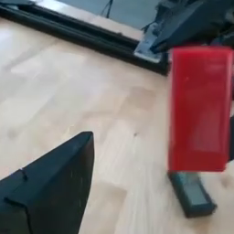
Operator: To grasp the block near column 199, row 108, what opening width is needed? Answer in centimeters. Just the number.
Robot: 2.7
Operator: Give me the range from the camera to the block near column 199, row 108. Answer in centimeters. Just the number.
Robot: 13.3
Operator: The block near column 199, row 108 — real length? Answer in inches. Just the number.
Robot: 2.3
